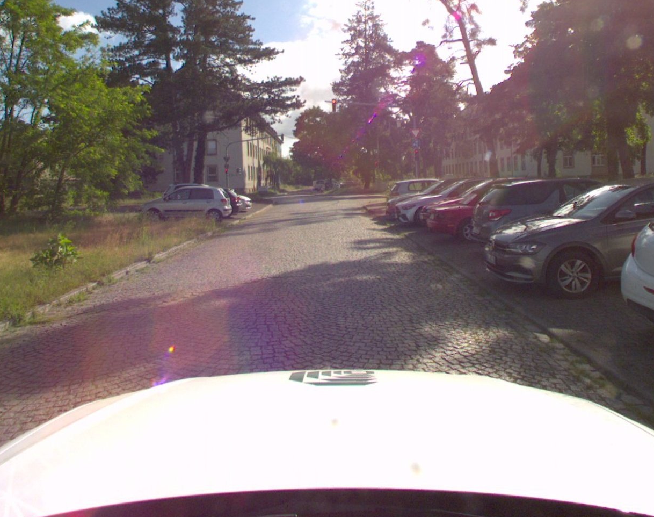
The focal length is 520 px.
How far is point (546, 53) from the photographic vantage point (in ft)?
73.9

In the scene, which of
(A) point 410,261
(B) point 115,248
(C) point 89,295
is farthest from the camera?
(B) point 115,248

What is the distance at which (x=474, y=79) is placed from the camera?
38.5 meters

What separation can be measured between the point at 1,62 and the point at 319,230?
15029 mm

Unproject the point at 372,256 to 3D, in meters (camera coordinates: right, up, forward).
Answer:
(0.90, 0.08, 10.58)

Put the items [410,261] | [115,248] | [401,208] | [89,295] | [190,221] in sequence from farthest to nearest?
[190,221] → [401,208] → [115,248] → [410,261] → [89,295]

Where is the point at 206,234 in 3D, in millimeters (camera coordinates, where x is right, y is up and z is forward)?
(-3846, 800, 16696)

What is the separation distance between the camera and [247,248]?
41.5 feet

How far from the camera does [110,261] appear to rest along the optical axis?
9851 mm

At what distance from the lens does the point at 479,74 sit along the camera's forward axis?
38.5 meters

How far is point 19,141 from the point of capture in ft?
65.8

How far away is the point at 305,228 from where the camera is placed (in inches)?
667

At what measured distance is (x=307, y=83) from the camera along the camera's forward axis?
1629 inches

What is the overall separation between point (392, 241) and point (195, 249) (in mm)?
5025

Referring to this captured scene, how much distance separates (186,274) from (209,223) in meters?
9.70

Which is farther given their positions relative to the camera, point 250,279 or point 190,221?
point 190,221

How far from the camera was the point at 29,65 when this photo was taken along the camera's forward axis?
17836 millimetres

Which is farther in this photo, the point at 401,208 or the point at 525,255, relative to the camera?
the point at 401,208

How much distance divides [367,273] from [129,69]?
32.8 meters

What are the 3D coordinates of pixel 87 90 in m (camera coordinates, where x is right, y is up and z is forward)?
(-9.06, 6.24, 18.85)

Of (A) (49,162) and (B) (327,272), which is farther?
(A) (49,162)

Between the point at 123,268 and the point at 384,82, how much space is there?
175 ft

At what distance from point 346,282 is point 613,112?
64.3ft
